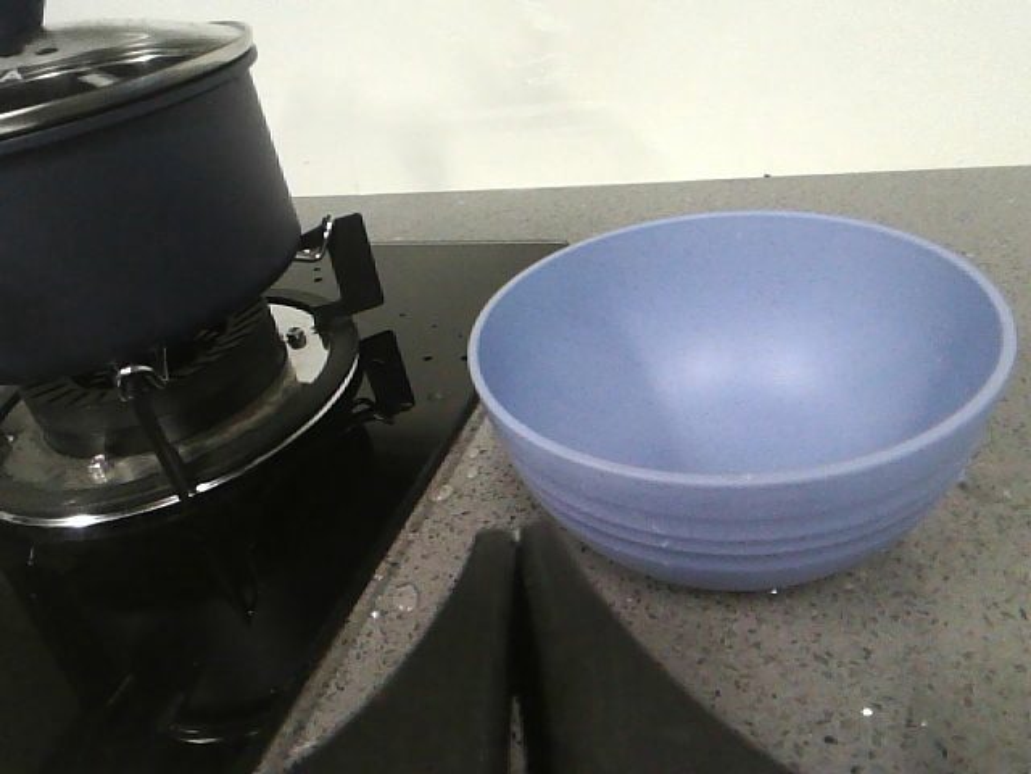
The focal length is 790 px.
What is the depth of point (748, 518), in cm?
17.8
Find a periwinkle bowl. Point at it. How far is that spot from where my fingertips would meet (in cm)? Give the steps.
Where the fingertips would meet: at (526, 584), depth ≈ 11.7 cm
Periwinkle bowl: at (738, 395), depth ≈ 29.5 cm
Ahead = object depth − fingertip depth = 29.5 − 11.7 = 17.8 cm
Right of the fingertips ≈ 8.0 cm
Down from the fingertips ≈ -2.2 cm
Distance = √(ahead² + right² + down²) = √(17.8² + 8.0² + (-2.2)²) = 19.6 cm
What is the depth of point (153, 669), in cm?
24.1
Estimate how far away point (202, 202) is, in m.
0.281
